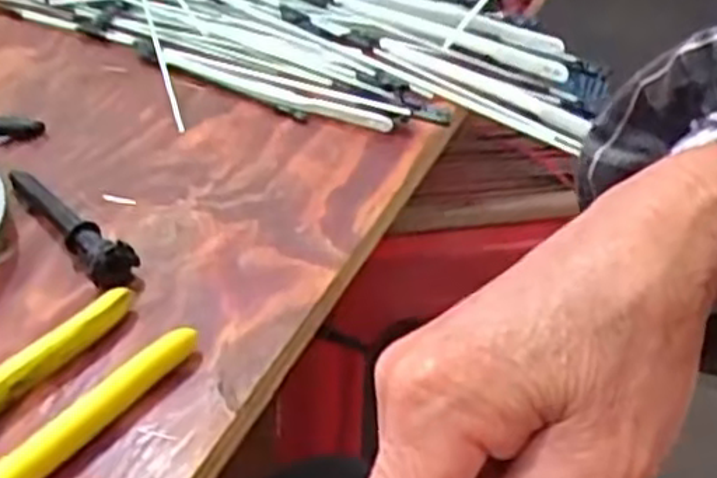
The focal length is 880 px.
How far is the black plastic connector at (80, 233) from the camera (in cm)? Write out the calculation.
Edge pixels: (24, 171), (128, 287)
Physical size ~ 6.8 cm
Size in pixels = sqrt((128 - 24)**2 + (287 - 171)**2) = 156 px
Distance from the camera = focal length * physical size / size in pixels = 880 * 6.8 / 156 = 38.4 cm
